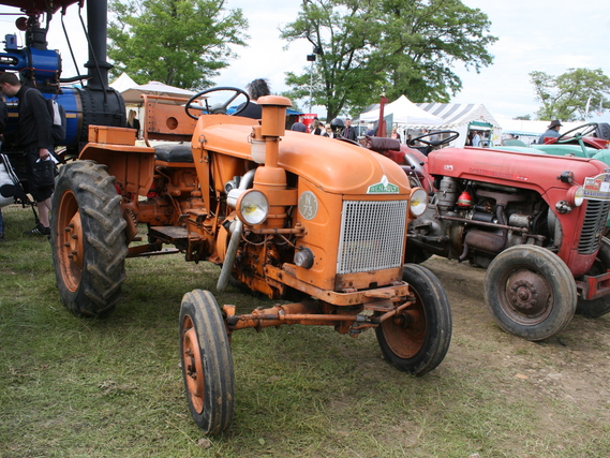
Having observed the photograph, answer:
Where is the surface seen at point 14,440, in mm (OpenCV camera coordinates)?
(-1290, 938, 2202)

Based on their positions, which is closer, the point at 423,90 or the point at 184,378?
the point at 184,378

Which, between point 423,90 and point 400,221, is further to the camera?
point 423,90

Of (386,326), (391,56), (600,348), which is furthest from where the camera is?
(391,56)

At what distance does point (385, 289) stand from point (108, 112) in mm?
5005

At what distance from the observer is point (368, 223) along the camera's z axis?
2552 mm

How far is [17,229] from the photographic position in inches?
240

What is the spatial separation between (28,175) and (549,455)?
5540 mm

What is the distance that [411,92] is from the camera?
29062 mm

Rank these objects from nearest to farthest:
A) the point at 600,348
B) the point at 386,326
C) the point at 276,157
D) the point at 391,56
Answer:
the point at 276,157, the point at 386,326, the point at 600,348, the point at 391,56

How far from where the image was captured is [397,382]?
118 inches

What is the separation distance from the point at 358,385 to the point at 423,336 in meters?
0.50

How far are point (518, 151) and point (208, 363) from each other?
358 centimetres

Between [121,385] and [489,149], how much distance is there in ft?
12.0

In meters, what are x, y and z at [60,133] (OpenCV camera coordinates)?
(-2.70, -1.05, 5.49)

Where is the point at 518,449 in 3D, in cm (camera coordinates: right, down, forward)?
(104, 107, 243)

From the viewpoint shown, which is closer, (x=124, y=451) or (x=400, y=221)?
(x=124, y=451)

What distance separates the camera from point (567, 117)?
53.4 meters

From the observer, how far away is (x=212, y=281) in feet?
15.1

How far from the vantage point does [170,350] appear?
3.18 metres

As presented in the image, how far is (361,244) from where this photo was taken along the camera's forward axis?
2552mm

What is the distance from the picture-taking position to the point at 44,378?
2.72 metres

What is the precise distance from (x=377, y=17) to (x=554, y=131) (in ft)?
69.2
